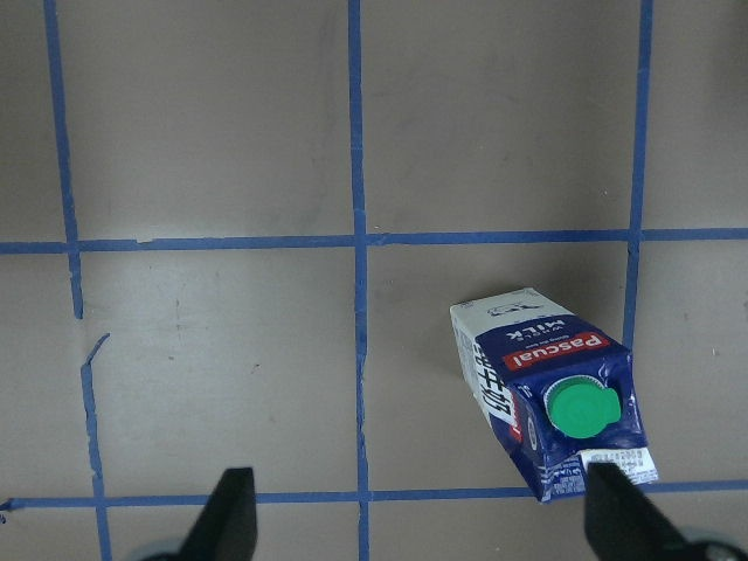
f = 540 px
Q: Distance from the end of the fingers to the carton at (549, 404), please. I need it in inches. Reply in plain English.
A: Distance is 6.0 inches.
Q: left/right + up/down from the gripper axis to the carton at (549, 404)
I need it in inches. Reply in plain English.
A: Shift 3.1 inches to the right and 0.9 inches down.
